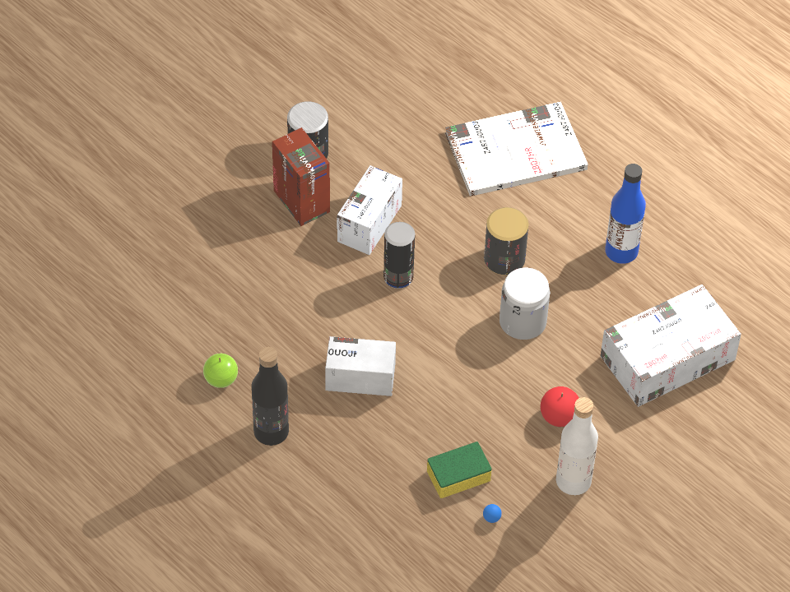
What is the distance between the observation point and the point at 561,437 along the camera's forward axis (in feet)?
13.95

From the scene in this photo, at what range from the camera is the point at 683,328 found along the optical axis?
444.9cm

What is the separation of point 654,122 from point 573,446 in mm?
842

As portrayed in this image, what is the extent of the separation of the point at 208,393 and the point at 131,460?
0.18m

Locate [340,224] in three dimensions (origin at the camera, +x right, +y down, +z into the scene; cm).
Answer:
(-9.7, -12.7, 460.0)

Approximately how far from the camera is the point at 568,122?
4795mm

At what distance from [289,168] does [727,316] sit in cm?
81.4

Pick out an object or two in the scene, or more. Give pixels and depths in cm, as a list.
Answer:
- can (505, 240): 452.1 cm
- bottle (578, 450): 423.2 cm

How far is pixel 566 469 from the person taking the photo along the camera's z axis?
14.074ft

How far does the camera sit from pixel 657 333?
4.44m

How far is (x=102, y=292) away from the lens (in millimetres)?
4572

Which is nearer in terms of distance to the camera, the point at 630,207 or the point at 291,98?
the point at 630,207

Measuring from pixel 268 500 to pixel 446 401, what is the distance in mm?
361

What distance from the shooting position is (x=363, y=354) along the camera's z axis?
173.96 inches

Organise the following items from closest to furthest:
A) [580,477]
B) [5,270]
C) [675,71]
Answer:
[580,477] → [5,270] → [675,71]

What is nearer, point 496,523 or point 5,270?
point 496,523

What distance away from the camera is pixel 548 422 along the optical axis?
440.1cm

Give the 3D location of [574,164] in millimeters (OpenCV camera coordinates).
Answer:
(329, -242, 4738)
